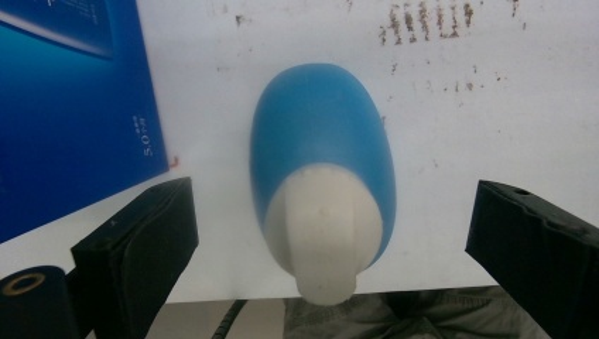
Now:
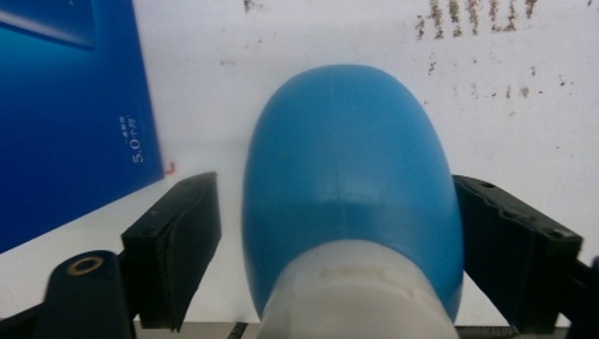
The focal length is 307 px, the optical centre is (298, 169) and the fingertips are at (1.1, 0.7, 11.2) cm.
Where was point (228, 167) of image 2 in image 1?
[226, 159]
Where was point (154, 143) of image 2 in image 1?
[160, 139]
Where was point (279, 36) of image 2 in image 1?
[266, 45]
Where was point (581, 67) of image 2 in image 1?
[512, 65]
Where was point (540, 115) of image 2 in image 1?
[483, 105]
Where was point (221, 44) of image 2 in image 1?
[216, 53]
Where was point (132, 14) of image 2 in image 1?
[140, 29]
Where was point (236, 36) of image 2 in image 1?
[230, 46]
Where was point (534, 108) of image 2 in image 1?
[478, 99]
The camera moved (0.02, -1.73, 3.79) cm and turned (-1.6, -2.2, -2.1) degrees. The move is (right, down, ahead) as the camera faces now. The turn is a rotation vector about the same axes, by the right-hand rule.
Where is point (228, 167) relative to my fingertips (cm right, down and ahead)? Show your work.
Match in image 1: (226, 159)
Lens distortion: small
Corrected for the turn = (226, 159) rotated by (1.6, 2.2, 2.1) degrees = (239, 148)
Disparity in y = 148 - 167 = -19 px
Pixels from centre = 148 - 169 = -21 px
Depth = (focal length × move down - pixels from centre × move ahead) / disparity = (307 × (-1.73) - (-21) × 3.79) / (-19) = (-531.11 - (-79.59)) / (-19) = -451.52 / (-19) = 23.8 cm
Right of the camera = (x - centre x) × depth / focal length = (228 - 298) × 23.8 / 307 = -5.4 cm
Down from the camera = (y - centre y) × depth / focal length = (167 - 169) × 23.8 / 307 = -0.2 cm
Offset = (right, down, depth) - fingertips = (-5.4, -0.2, 23.8) - (1.1, 0.7, 11.2) = (-6.5, -0.9, 12.6) cm
Would the fingertips close on that exact spot? no
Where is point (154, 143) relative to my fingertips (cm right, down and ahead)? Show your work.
Match in image 1: (160, 139)
Lens distortion: small
Corrected for the turn = (160, 139) rotated by (1.6, 2.2, 2.1) degrees = (175, 126)
Disparity in x = 175 - 154 = 21 px
Pixels from centre = 175 - 298 = -123 px
Depth = (focal length × move right - pixels from centre × move ahead) / disparity = (307 × 0.02 - (-123) × 3.79) / 21 = (6.14 - (-466.17)) / 21 = 472.31 / 21 = 22.5 cm
Right of the camera = (x - centre x) × depth / focal length = (154 - 298) × 22.5 / 307 = -10.6 cm
Down from the camera = (y - centre y) × depth / focal length = (143 - 169) × 22.5 / 307 = -1.9 cm
Offset = (right, down, depth) - fingertips = (-10.6, -1.9, 22.5) - (1.1, 0.7, 11.2) = (-11.7, -2.6, 11.3) cm
Would the fingertips close on that exact spot? no
